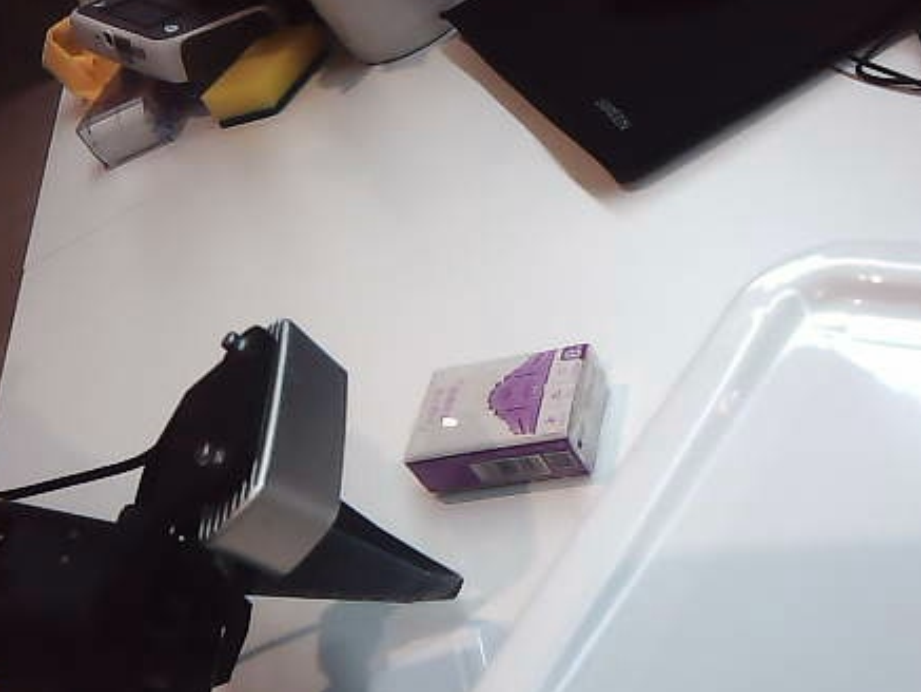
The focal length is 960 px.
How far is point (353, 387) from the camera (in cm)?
49.4
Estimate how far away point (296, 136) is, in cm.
77.3
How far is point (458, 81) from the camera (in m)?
0.717
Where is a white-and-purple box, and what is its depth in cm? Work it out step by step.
Location: (517, 418)
Endpoints: (414, 431), (604, 406)
Apparent size = √((604 - 414)² + (431 - 406)²) = 192 px
Actual size ≈ 8.0 cm
Distance from the camera = focal length × actual size / apparent size = 960 × 8.0 / 192 = 40.0 cm
